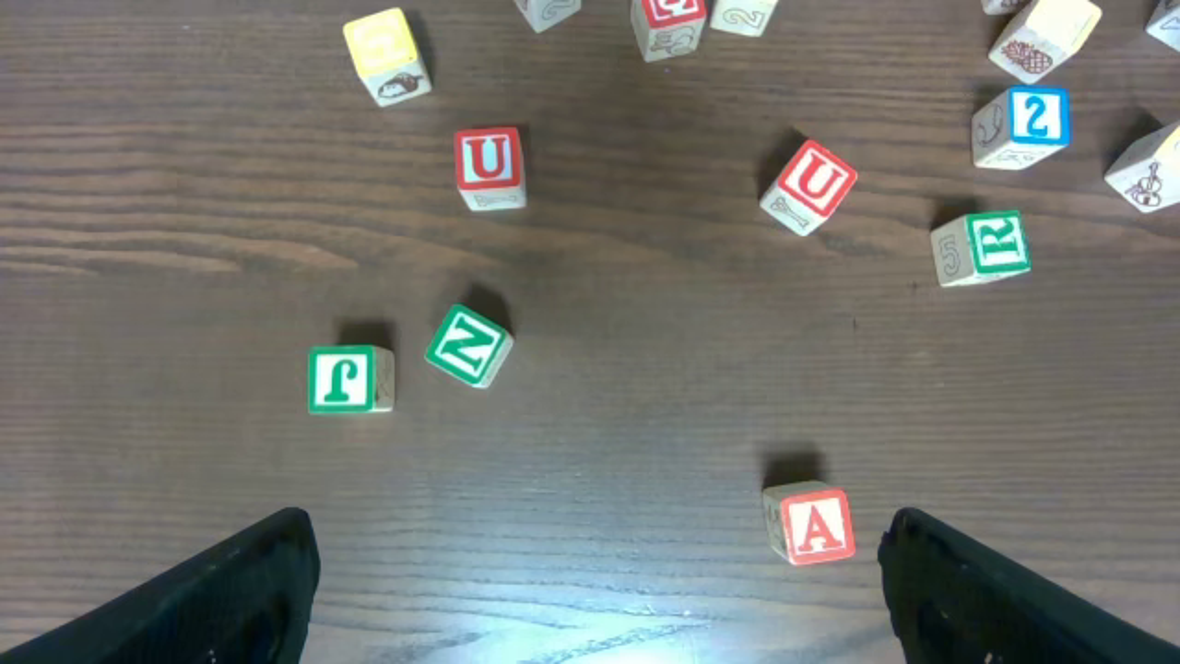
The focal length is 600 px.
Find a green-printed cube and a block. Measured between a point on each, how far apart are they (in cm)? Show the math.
Green-printed cube: pixel (469, 349), depth ≈ 27.3 cm
Block: pixel (388, 58), depth ≈ 28.9 cm
Offset in the image plane ≈ 14.8 cm
Depth offset = 28.9 − 27.3 = 1.6 cm
Distance = √(offset in the image plane² + depth offset²) = √(14.8² + 1.6²) = 14.9 cm
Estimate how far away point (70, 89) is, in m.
0.317
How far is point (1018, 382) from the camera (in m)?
0.306
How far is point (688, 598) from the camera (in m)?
0.291
